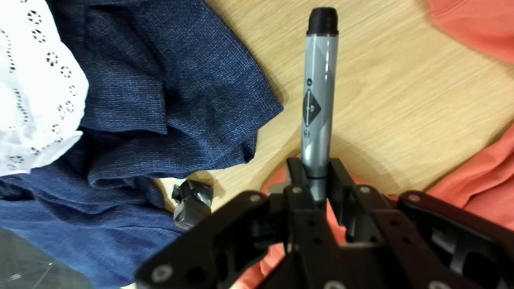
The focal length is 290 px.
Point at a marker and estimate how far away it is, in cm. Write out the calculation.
Position in the image: (319, 92)
Endpoints: (302, 102), (332, 104)
Size in pixels = √((332 - 302)² + (104 - 102)²) = 30 px
Physical size ≈ 1.5 cm
Distance = focal length · physical size / size in pixels = 290 · 1.5 / 30 = 14.5 cm
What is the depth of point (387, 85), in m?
0.35
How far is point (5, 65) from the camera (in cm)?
27.9
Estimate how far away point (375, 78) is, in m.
0.34
